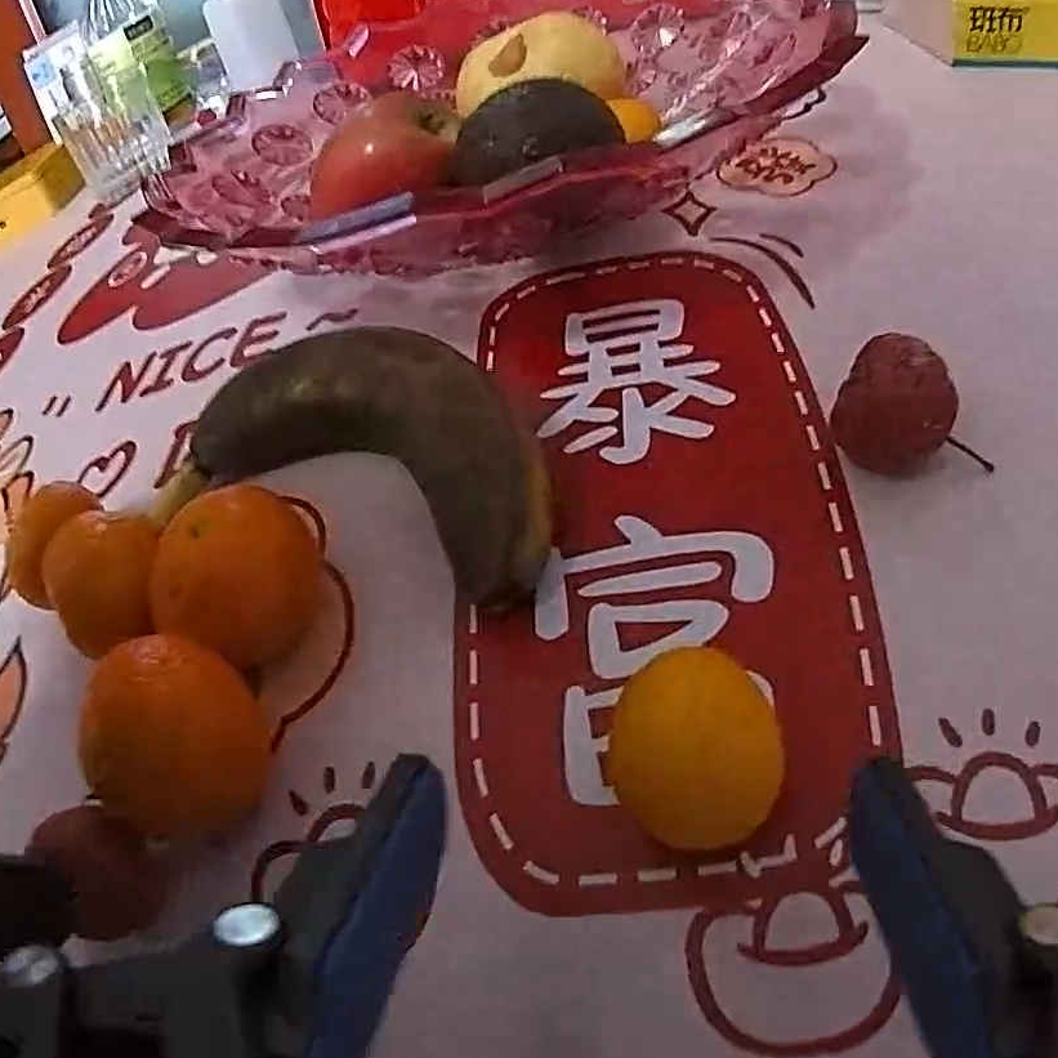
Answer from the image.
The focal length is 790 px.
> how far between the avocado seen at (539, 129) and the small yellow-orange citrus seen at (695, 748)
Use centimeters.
18.2 cm
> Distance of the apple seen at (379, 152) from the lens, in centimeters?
23.0 cm
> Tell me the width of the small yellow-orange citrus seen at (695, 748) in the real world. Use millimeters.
34 mm
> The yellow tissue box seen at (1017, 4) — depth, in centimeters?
31.8 cm
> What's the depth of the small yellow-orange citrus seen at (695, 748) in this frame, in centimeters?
12.6 cm
